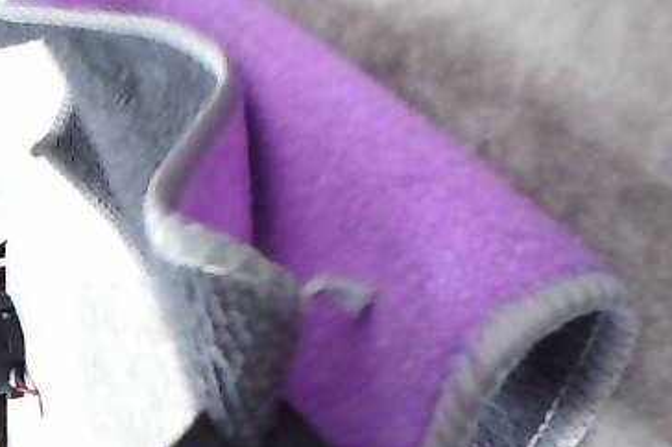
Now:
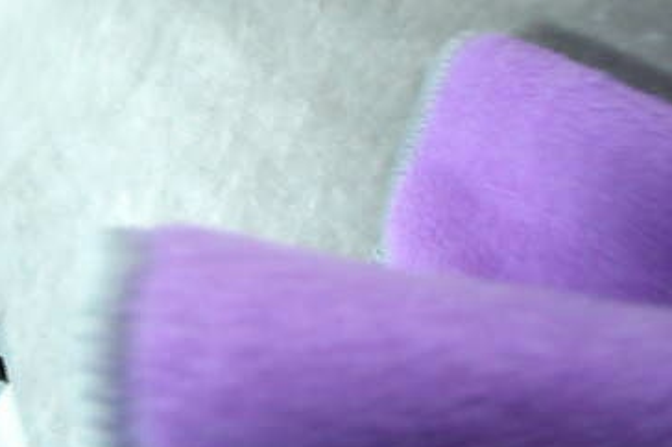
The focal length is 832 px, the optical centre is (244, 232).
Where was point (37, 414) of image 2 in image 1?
[17, 241]
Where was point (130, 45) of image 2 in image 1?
out of view
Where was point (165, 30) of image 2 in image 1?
out of view
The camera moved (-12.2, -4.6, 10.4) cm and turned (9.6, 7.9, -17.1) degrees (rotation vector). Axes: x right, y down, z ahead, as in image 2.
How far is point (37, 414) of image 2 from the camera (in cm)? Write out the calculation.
Same point in image 1: (17, 241)
Lens distortion: small
With the camera's turn undone = (17, 241) rotated by (-9.6, -7.9, 17.1) degrees = (-127, 294)
Shift in x = -127 − 37 = -164 px
Pixels from centre = -127 − 244 = -371 px
Depth = (focal length × move right − pixels from centre × move ahead) ÷ shift = (832 × (-12.2) − (-371) × 10.4) ÷ (-164) = (-10150.4 − (-3858.4)) ÷ (-164) = -6292 ÷ (-164) = 38.4 cm
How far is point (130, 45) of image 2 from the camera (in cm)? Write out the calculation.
Same point in image 1: out of view, so can't triangulate
Estimated depth ≈ 37.7 cm
